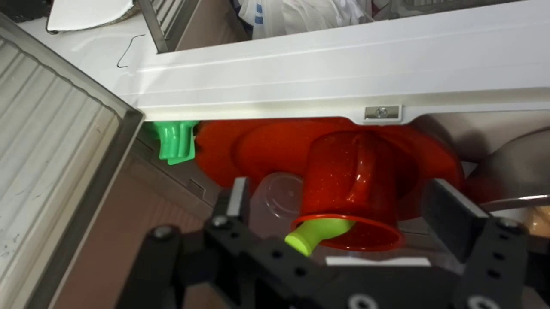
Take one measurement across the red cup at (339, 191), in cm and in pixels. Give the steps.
True span ~ 7.3 cm
Endpoints: (303, 191), (395, 191)
Span in pixels = 395 - 303 = 92 px
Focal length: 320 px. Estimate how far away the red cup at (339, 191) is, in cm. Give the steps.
Distance = focal length * true span / span in pixels = 320 * 7.3 / 92 = 25.4 cm
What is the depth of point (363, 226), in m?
0.274
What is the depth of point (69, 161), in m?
0.217
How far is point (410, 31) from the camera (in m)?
0.191
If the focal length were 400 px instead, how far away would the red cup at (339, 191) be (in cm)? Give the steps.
Distance = focal length * true span / span in pixels = 400 * 7.3 / 92 = 31.7 cm
